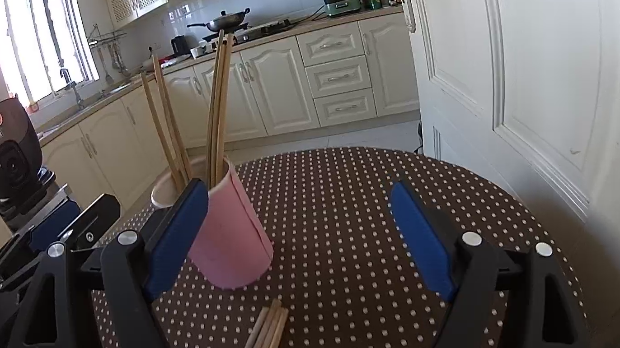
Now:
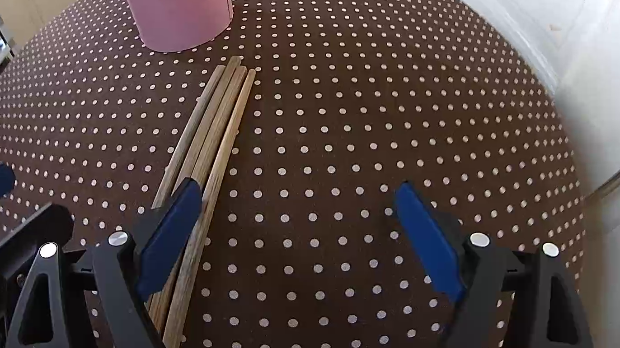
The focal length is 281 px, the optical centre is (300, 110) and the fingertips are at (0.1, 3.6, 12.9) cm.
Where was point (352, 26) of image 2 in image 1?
[369, 254]
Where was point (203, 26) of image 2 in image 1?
[249, 272]
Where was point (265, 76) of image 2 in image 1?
[297, 314]
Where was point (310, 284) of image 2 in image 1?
out of view
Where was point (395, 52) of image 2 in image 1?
[403, 275]
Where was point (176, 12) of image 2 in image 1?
[224, 266]
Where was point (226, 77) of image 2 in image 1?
[268, 317]
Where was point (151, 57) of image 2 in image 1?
[212, 291]
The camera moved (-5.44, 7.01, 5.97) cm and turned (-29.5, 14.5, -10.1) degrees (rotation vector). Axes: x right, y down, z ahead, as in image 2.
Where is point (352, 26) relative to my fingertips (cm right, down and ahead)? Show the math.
In image 1: (369, 254)
Lens distortion: too large to triangulate
Depth ≈ 21.0 cm
Right of the camera ≈ 4.1 cm
Down from the camera ≈ -6.6 cm
Offset = (right, down, depth) − fingertips = (4.1, -6.6, 21.0) − (0.1, 3.6, 12.9) = (4.0, -10.2, 8.1) cm
If I closed now, would that point be between the fingertips? no
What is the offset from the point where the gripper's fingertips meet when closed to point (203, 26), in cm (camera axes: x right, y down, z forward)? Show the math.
In image 1: (249, 272)
Lens distortion: too large to triangulate
Depth ≈ 18.3 cm
Right of the camera ≈ -6.8 cm
Down from the camera ≈ -5.9 cm
Offset = (right, down, depth) − fingertips = (-6.8, -5.9, 18.3) − (0.1, 3.6, 12.9) = (-6.9, -9.5, 5.4) cm
If I closed now, would that point be between the fingertips? no
